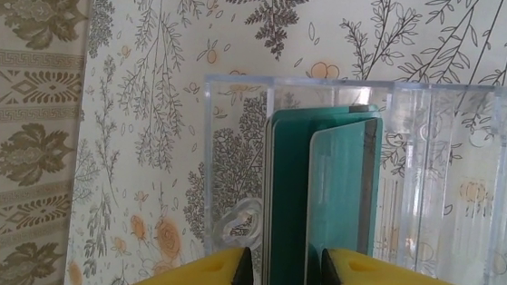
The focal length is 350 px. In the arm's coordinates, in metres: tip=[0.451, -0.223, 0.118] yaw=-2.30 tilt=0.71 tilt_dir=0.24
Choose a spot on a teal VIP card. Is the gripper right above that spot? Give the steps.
Teal VIP card: pixel (344, 154)
Spot straight below the gripper: (286, 264)
Offset right in the picture ≈ 0.005 m
Offset up in the picture ≈ 0.027 m
Picture right, in the arm's axes = (cos(yaw), sin(yaw)) = (cos(-2.30), sin(-2.30)) = (-0.666, -0.746)
Picture up, in the arm's axes = (-sin(yaw), cos(yaw)) = (0.746, -0.666)
Move = offset right * picture right + offset up * picture up = 0.005 * (-0.666, -0.746) + 0.027 * (0.746, -0.666) = (0.017, -0.022) m
New position = tip + move = (0.451, -0.223) + (0.017, -0.022) = (0.468, -0.245) m
Length of the move = sqrt(0.017^2 + (-0.022)^2) = 0.028 m
Lined up (within 0.02 m)? 0.028 >= 0.02, so no
